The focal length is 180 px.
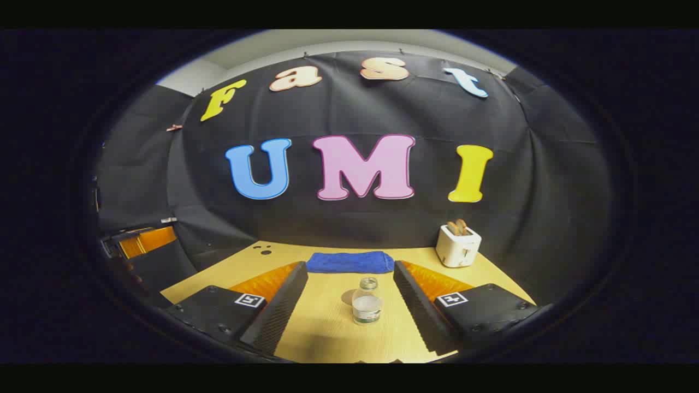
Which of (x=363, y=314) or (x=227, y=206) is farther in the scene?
(x=227, y=206)

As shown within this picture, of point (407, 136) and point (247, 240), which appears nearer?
point (407, 136)

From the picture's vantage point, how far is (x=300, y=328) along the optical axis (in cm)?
35.4

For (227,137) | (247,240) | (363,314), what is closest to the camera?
(363,314)

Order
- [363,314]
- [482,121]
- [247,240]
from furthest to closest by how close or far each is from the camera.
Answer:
[247,240] > [482,121] > [363,314]

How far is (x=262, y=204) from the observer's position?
793 millimetres

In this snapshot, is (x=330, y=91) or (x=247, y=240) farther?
(x=247, y=240)

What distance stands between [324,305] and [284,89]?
1.036 meters

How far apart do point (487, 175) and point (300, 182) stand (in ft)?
2.975

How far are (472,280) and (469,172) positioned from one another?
539mm

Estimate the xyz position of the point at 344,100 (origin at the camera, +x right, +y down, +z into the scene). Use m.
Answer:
(-0.027, -0.488, 0.627)

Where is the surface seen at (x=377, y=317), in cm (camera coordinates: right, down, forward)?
(7.0, 34.4, 35.1)

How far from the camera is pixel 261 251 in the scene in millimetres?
848

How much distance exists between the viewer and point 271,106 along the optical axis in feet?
2.184

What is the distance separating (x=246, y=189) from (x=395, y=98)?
85.1 cm

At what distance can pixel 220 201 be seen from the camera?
31.73 inches

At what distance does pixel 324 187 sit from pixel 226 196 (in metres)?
0.587

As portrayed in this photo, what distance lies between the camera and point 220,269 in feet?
2.006

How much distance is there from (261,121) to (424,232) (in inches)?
39.59

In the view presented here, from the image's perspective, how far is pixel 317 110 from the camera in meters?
0.652

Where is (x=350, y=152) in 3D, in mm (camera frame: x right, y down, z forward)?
(-1, -225, 689)

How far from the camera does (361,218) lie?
0.777 meters

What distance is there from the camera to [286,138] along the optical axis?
69.7 centimetres
